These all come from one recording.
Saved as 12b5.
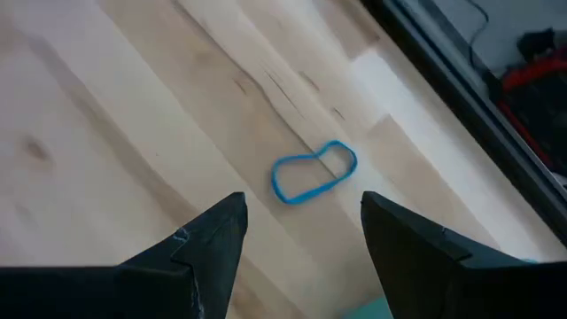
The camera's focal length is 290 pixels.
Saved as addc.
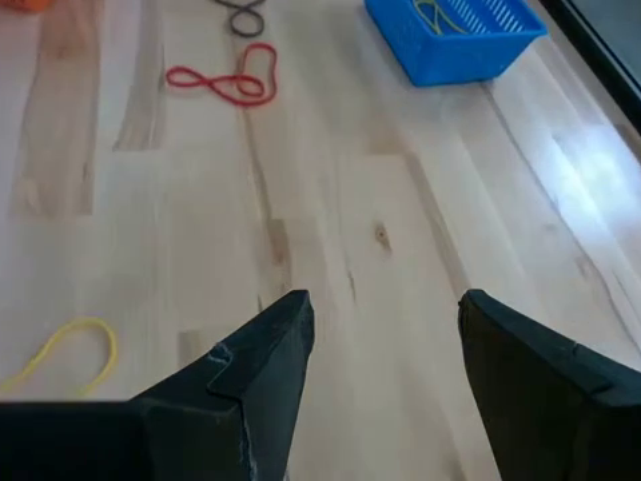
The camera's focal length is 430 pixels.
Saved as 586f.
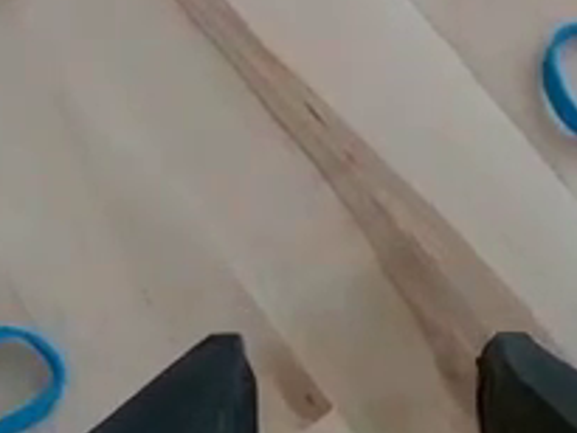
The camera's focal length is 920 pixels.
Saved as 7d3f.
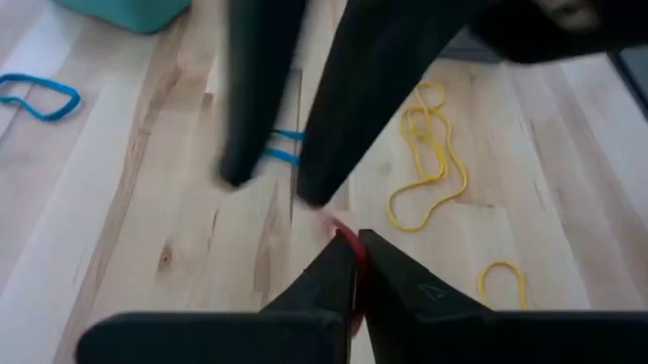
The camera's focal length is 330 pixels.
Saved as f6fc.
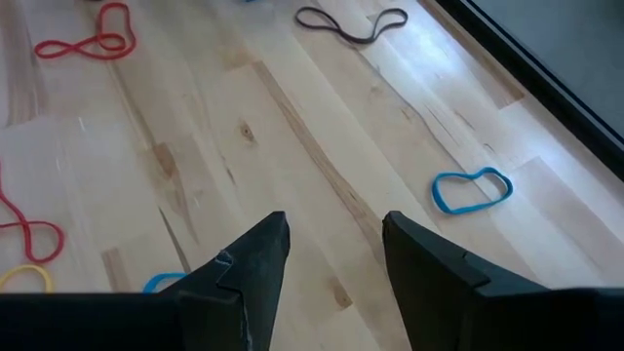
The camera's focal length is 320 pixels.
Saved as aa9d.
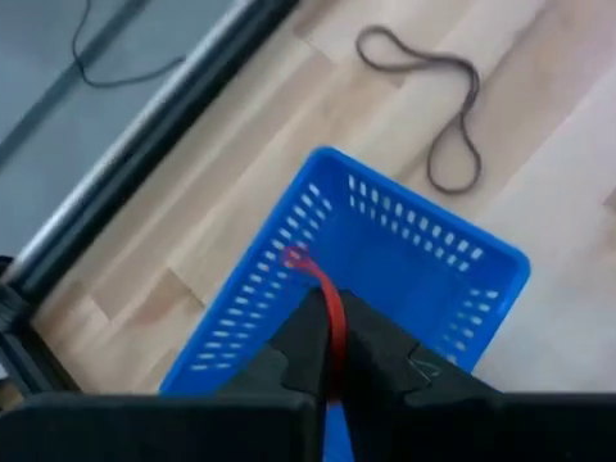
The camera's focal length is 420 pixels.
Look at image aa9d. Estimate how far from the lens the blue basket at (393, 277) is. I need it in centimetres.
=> 24.3 centimeters.
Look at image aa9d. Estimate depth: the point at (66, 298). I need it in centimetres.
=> 28.6 centimeters.
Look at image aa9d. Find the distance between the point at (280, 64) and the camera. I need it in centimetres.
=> 28.5 centimeters.
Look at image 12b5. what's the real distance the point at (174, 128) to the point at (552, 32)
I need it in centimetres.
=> 205.5 centimeters.
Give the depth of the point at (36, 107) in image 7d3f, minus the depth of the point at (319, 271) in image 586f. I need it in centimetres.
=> 4.0 centimeters.
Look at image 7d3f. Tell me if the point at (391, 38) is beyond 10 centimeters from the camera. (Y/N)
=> N.
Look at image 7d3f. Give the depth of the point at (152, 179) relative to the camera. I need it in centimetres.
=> 25.3 centimeters.
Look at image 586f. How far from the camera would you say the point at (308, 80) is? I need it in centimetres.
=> 25.1 centimeters.
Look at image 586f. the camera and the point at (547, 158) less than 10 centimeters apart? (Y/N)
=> N.
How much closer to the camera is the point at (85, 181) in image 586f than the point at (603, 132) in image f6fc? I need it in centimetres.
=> 5.2 centimeters.
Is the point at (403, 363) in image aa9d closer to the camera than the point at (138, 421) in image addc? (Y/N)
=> N.
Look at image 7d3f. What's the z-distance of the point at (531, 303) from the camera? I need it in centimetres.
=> 23.3 centimeters.
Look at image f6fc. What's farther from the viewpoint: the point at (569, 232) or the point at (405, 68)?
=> The point at (405, 68).
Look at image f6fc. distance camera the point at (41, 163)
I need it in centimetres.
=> 23.1 centimeters.
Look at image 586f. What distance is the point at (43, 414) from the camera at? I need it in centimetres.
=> 21.5 centimeters.
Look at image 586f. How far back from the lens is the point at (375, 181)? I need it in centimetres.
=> 24.4 centimeters.
